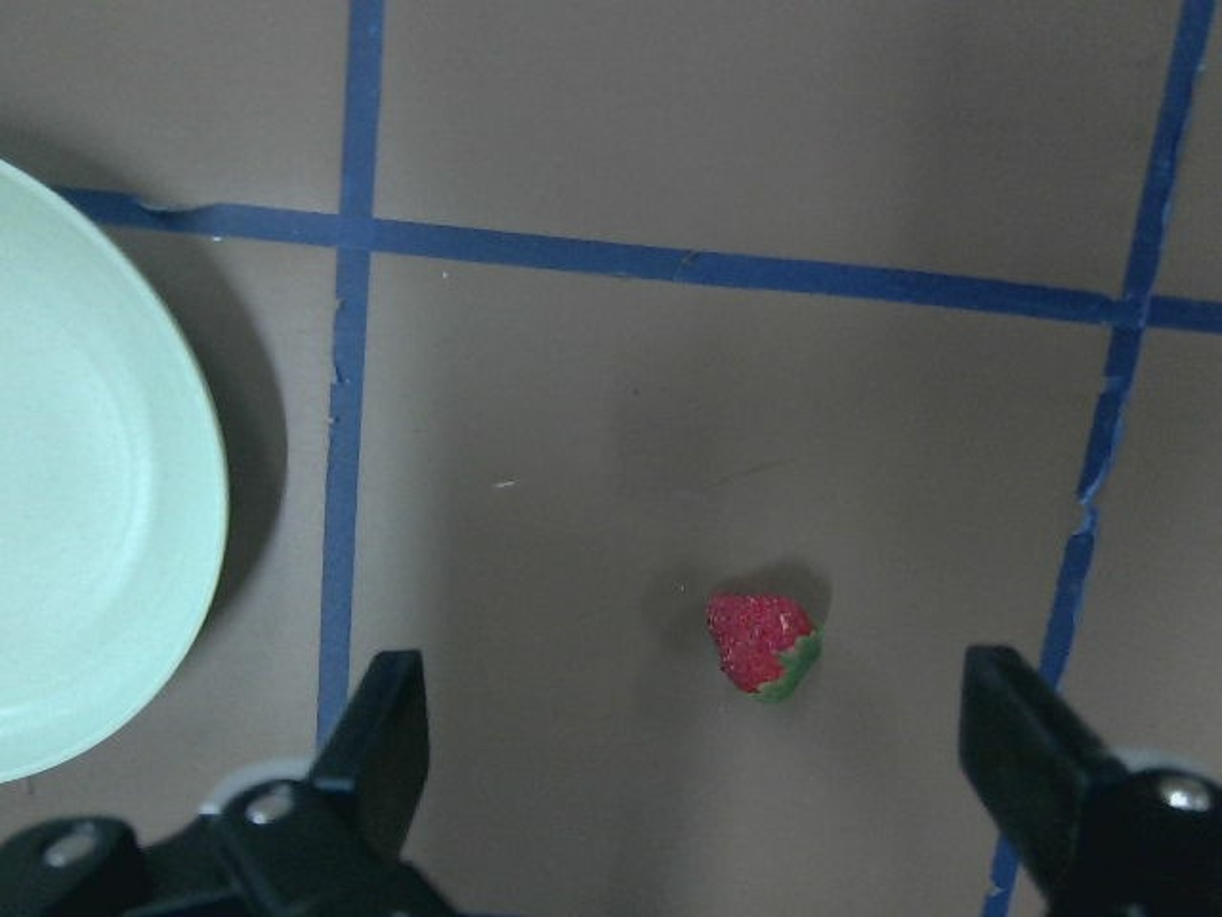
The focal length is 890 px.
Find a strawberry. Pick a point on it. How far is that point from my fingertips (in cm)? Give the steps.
Where the fingertips would meet: pixel (690, 672), depth: about 15.9 cm
Strawberry: pixel (766, 639), depth: about 26.8 cm
Forward = object depth - fingertip depth = 26.8 - 15.9 = 10.9 cm
Right of the fingertips: about 3.1 cm
Down from the fingertips: about 1.6 cm
Straight-line distance = sqrt(forward^2 + right^2 + down^2) = sqrt(10.9^2 + 3.1^2 + 1.6^2) = 11.4 cm
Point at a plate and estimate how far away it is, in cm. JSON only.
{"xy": [111, 453], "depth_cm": 26.9}
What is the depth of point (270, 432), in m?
0.276
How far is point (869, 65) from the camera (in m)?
0.258
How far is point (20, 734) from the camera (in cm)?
28.2
